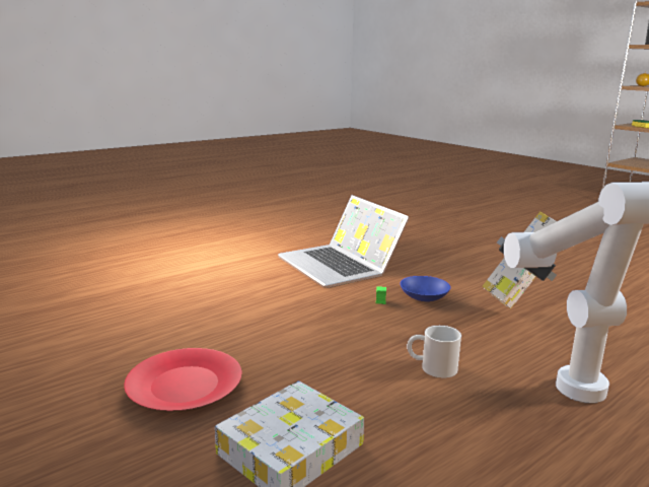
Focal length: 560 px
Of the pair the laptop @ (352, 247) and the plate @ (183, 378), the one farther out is the laptop.
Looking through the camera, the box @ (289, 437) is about 0.94 meters away.
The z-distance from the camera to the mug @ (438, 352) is 1.21 meters.
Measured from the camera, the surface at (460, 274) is 1.80 meters away.
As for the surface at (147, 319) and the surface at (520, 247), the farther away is the surface at (147, 319).
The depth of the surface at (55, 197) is 2.67 meters.
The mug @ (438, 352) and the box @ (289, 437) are 0.42 meters apart.
